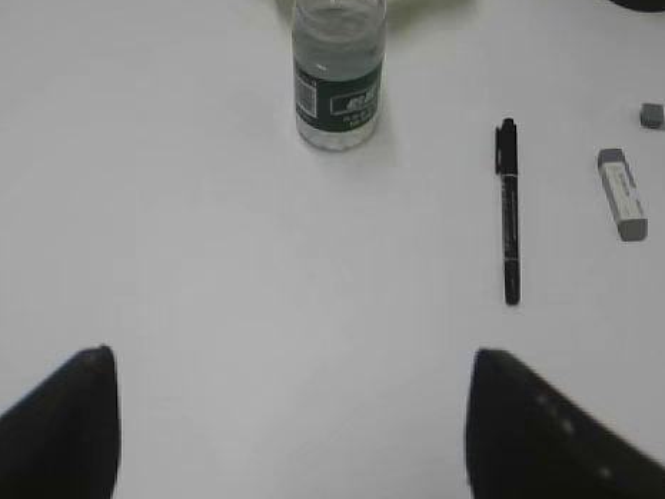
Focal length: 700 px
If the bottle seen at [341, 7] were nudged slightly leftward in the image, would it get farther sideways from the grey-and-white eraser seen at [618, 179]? yes
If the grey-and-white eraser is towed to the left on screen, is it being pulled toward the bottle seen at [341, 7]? yes
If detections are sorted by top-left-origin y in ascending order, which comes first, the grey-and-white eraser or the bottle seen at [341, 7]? the bottle
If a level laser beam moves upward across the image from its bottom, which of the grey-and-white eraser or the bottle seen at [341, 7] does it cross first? the grey-and-white eraser
